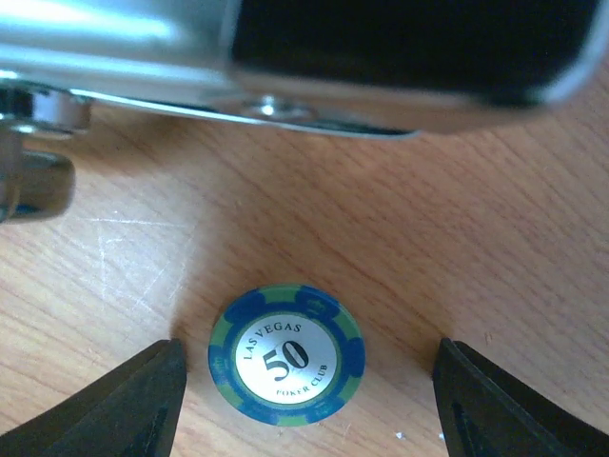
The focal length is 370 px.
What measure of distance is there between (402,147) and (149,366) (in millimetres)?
71

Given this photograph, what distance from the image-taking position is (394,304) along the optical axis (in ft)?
0.305

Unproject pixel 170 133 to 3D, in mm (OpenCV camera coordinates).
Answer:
(-30, -21, 84)

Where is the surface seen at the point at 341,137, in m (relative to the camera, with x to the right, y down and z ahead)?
(0.008, -0.020, 0.084)

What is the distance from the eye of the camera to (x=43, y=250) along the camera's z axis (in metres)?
0.092

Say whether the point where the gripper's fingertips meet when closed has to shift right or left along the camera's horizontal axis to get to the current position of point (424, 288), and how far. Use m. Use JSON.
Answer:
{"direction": "right", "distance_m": 0.028}

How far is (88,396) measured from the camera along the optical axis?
62mm

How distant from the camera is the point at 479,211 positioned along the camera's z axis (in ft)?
0.285

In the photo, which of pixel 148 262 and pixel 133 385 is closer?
pixel 133 385

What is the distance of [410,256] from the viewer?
9.0 centimetres

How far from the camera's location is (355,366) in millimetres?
95

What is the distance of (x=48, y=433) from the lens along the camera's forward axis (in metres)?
0.052

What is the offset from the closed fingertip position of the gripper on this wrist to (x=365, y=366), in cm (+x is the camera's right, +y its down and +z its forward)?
(1.5, 0.2, 0.2)

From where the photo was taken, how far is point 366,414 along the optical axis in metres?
0.101

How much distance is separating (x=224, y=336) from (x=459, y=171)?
69 millimetres

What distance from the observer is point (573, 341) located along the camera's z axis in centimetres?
9.5

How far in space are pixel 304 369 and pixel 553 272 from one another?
66 millimetres

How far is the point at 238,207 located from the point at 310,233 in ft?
0.060

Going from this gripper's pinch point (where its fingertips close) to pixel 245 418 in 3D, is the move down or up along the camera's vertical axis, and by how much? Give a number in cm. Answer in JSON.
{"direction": "down", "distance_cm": 1.9}

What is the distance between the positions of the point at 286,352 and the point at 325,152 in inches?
1.98

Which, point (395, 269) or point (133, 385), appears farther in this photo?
point (395, 269)

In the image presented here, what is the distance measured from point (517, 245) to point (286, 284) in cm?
5.6

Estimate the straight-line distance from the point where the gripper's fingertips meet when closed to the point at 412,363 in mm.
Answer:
27

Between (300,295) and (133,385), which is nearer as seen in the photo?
(133,385)

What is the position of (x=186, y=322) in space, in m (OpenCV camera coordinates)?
(-0.031, 0.024, 0.096)
